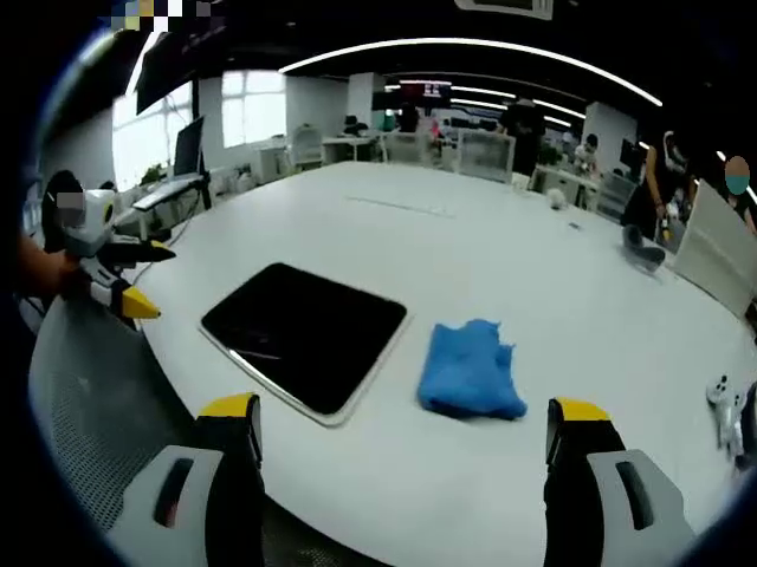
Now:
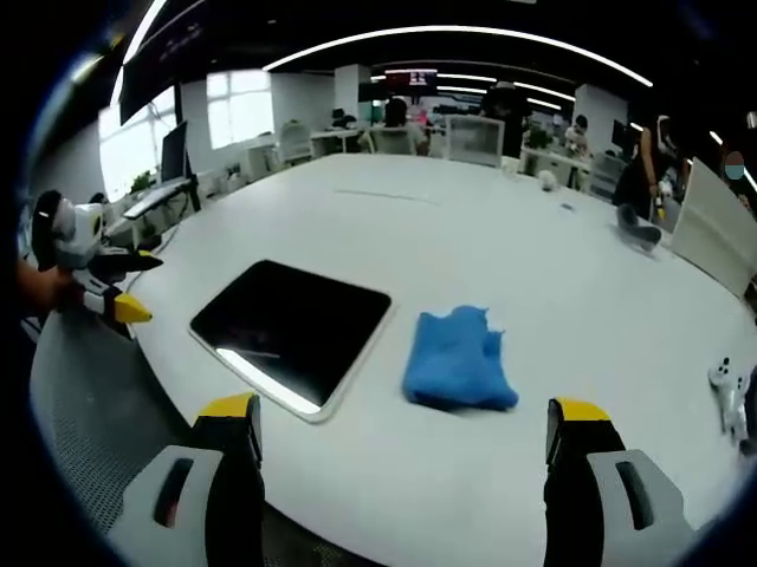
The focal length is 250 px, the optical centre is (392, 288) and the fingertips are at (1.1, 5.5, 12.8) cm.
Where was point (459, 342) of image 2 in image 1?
[472, 354]
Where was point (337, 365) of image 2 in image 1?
[354, 370]
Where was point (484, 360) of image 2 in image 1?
[496, 372]
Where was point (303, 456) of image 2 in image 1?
[315, 458]
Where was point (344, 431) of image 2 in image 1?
[357, 436]
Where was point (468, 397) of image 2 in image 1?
[481, 406]
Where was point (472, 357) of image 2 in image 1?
[485, 368]
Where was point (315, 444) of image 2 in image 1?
[326, 447]
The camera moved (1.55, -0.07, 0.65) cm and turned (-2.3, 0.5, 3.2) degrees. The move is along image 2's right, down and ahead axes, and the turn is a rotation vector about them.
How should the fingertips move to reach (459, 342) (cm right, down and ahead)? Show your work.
In image 1: (472, 354)
Lens distortion: too large to triangulate
Estimated depth ≈ 21.0 cm
Right of the camera ≈ 5.9 cm
Down from the camera ≈ 4.7 cm
From the fingertips = (right, down, depth) - fingertips = (5.9, 4.7, 21.0) - (1.1, 5.5, 12.8) = (4.8, -0.8, 8.2) cm
Is that point where the fingertips would close? no
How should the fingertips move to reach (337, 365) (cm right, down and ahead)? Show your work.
In image 1: (354, 370)
Lens distortion: small
Without the rotation = (354, 370) rotated by (2.3, -0.5, -3.2) degrees = (357, 361)
Disparity in x = 357 - 337 = 20 px
Pixels from centre = 357 - 392 = -35 px
Depth = (focal length × move right - pixels from centre × move ahead) / disparity = (250 × 1.55 - (-35) × 0.65) / 20 = (387.5 - (-22.75)) / 20 = 410.25 / 20 = 20.5 cm
Right of the camera ≈ -4.8 cm
Down from the camera ≈ 6.7 cm
From the fingertips = (right, down, depth) - fingertips = (-4.8, 6.7, 20.5) - (1.1, 5.5, 12.8) = (-5.9, 1.2, 7.7) cm
Is that point where the fingertips would close? no
